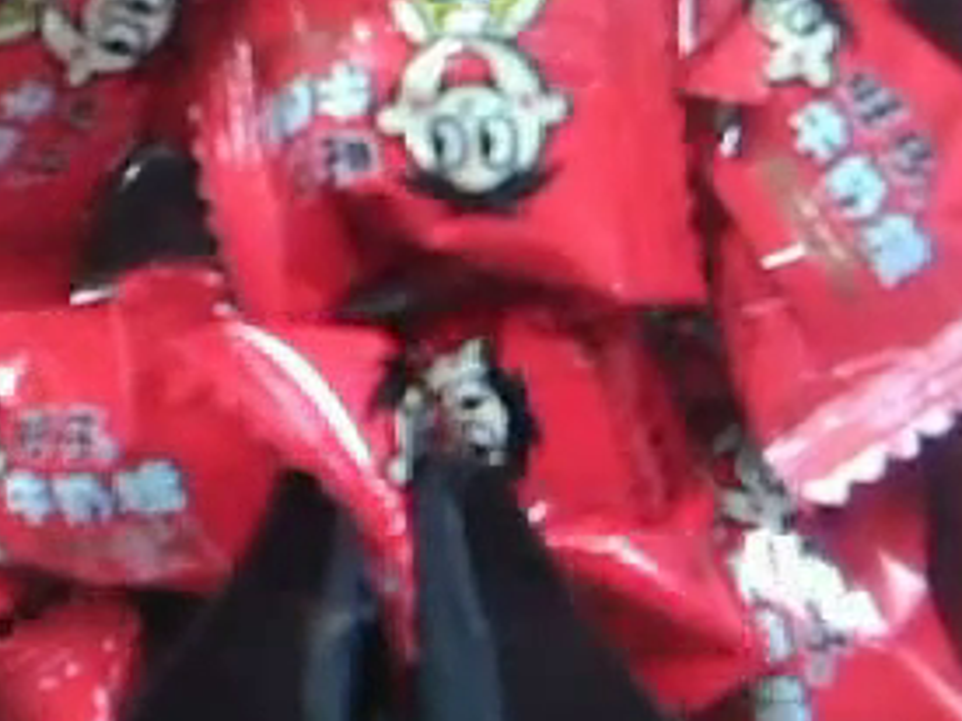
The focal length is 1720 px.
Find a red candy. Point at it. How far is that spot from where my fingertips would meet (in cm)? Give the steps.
Where the fingertips would meet: pixel (391, 584), depth ≈ 12.0 cm
Red candy: pixel (449, 96), depth ≈ 11.7 cm
Forward = object depth - fingertip depth = 11.7 - 12.0 = -0.3 cm
Right of the fingertips ≈ 0.4 cm
Down from the fingertips ≈ -3.4 cm
Distance = sqrt(forward^2 + right^2 + down^2) = sqrt((-0.3)^2 + 0.4^2 + (-3.4)^2) = 3.4 cm
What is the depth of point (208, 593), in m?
0.126
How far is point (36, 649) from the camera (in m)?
0.137
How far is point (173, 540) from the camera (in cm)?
12.5
